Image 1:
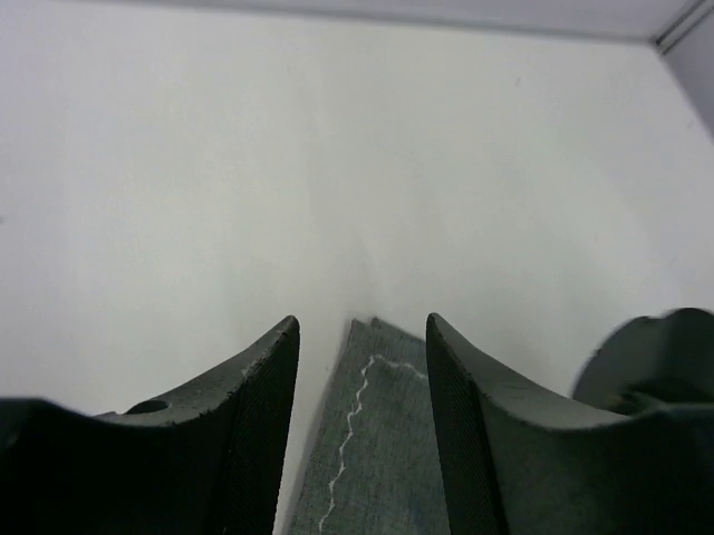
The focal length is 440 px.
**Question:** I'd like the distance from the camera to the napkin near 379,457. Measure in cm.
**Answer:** Its depth is about 27.3 centimetres.

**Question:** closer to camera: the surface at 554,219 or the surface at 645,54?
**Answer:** It's the surface at 554,219.

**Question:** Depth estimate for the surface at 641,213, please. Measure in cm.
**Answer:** I'd say 43.0 centimetres.

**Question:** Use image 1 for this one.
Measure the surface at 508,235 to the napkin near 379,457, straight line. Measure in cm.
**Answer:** About 20.4 centimetres apart.

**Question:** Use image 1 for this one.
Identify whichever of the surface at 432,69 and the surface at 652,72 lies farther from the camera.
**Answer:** The surface at 652,72 is more distant.

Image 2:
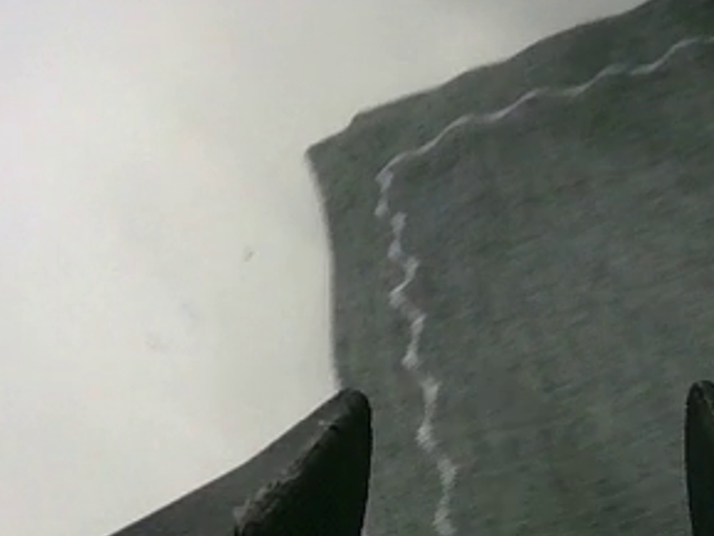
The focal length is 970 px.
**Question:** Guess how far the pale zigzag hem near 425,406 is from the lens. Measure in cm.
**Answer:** The camera is 23.7 centimetres from the pale zigzag hem near 425,406.

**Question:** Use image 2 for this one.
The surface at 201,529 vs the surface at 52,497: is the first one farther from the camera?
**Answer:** Nope

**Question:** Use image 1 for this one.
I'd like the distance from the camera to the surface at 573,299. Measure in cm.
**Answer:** About 36.1 centimetres.

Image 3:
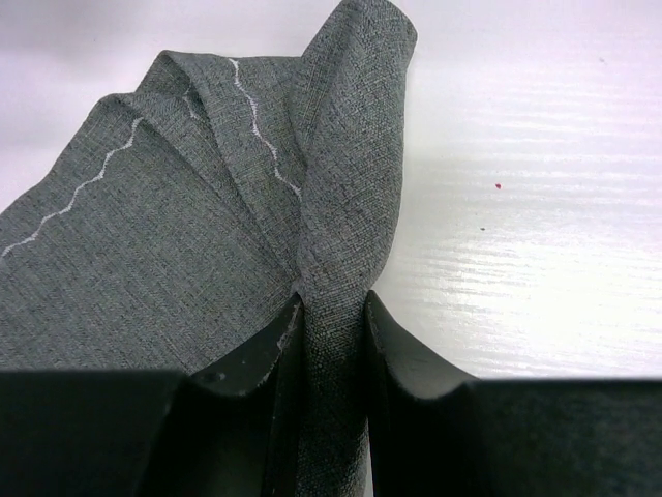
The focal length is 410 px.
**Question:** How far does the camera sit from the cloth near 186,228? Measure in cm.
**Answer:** Estimated at 18.7 centimetres.

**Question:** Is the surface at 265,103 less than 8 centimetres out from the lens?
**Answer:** Nope

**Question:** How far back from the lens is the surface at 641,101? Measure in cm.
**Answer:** About 15.8 centimetres.

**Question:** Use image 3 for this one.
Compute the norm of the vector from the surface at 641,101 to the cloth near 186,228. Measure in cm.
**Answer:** Looks like 19.7 centimetres.

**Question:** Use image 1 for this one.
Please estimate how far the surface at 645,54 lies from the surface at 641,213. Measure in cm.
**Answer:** Somewhere around 26.0 centimetres.

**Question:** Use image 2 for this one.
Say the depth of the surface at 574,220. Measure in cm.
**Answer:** Maybe 24.7 centimetres.

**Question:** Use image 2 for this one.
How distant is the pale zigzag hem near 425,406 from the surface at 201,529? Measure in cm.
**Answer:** I get 14.4 centimetres.

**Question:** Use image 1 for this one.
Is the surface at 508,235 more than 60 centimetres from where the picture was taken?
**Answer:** Nope

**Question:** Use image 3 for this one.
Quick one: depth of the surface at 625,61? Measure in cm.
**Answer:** 16.3 centimetres from the camera.

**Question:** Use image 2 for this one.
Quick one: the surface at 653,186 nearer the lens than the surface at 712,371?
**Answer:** Nope

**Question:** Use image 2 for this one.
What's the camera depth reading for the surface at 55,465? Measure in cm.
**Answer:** 28.0 centimetres or so.

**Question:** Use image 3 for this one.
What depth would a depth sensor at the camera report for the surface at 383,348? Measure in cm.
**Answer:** Roughly 9.5 centimetres.

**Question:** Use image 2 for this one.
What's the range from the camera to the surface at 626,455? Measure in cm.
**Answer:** 20.7 centimetres, roughly.

